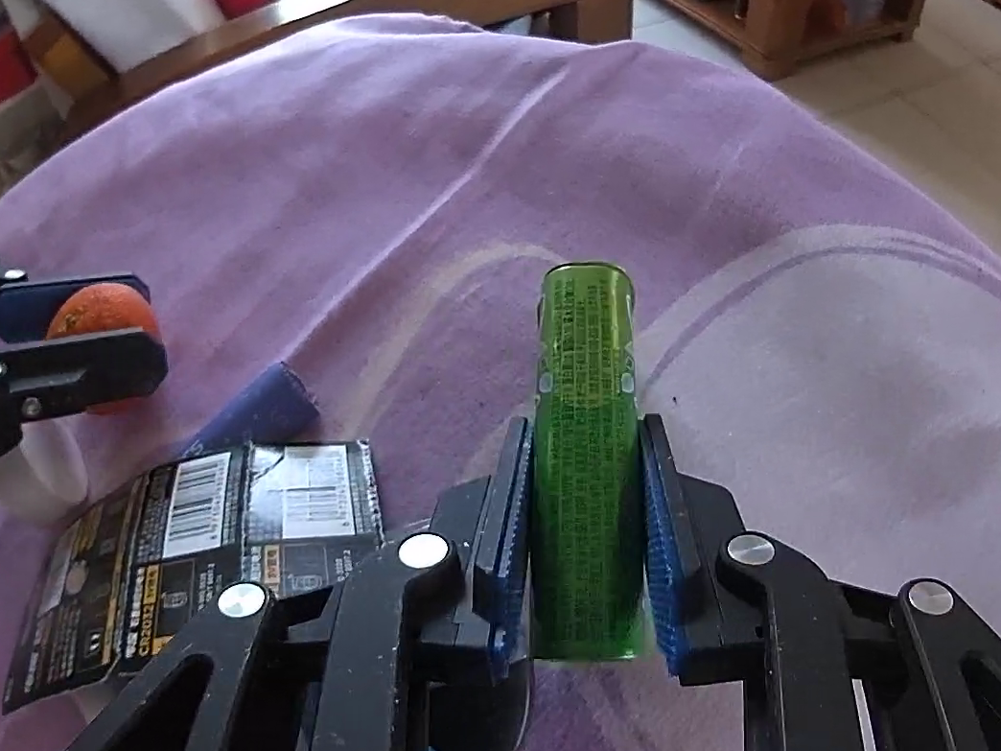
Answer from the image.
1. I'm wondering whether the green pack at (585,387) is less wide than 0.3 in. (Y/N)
N.
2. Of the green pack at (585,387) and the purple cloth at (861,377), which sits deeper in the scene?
That would be the purple cloth.
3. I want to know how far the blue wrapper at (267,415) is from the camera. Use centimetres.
Around 13.1 cm.
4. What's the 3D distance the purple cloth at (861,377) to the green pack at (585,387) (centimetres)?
roughly 7.2 cm
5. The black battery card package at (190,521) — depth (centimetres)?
About 10.5 cm from the camera.
